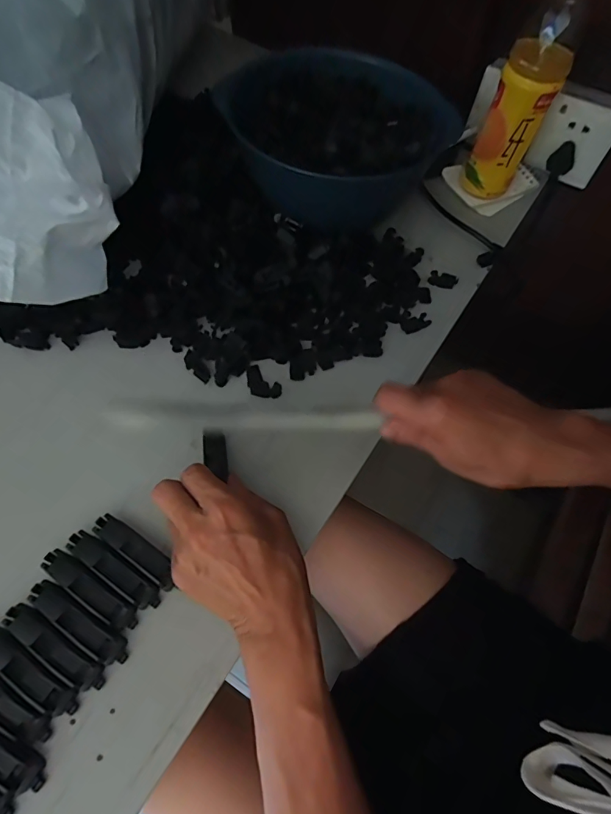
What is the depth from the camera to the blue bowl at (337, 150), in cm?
46.2
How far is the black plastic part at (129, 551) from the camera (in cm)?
31.3
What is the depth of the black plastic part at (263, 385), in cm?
38.9
